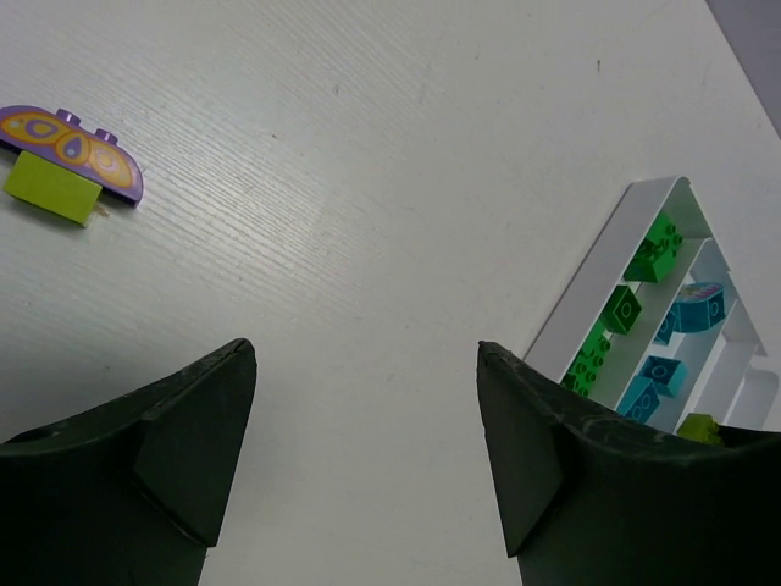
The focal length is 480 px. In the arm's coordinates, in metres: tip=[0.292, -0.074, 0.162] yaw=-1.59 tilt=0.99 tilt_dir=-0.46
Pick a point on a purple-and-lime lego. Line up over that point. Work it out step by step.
Purple-and-lime lego: at (37, 131)
Going straight down, the gripper lands at: (231, 319)
Gap right in the picture ≈ -0.089 m
Gap up in the picture ≈ 0.084 m
Picture right, in the arm's axes = (cos(yaw), sin(yaw)) = (cos(-1.59), sin(-1.59)) = (-0.019, -1.000)
Picture up, in the arm's axes = (-sin(yaw), cos(yaw)) = (1.000, -0.019)
Move = gap right × picture right + gap up × picture up = -0.089 × (-0.019, -1.000) + 0.084 × (1.000, -0.019) = (0.086, 0.087) m
New position = tip + move = (0.292, -0.074) + (0.086, 0.087) = (0.378, 0.013) m
Length of the move = √(0.086² + 0.087²) = 0.122 m
Lined up to begin with (within 0.02 m)? 0.122 ≥ 0.02, so no
